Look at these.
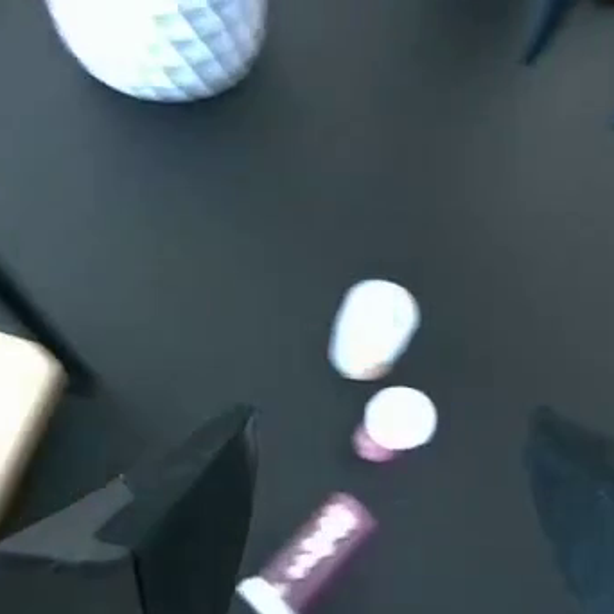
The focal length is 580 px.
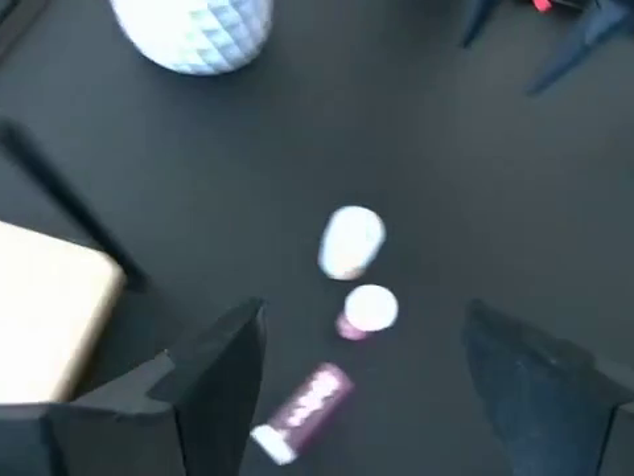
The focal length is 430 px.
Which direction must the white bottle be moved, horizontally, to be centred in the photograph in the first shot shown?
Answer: right
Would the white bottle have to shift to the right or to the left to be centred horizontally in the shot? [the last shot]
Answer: right
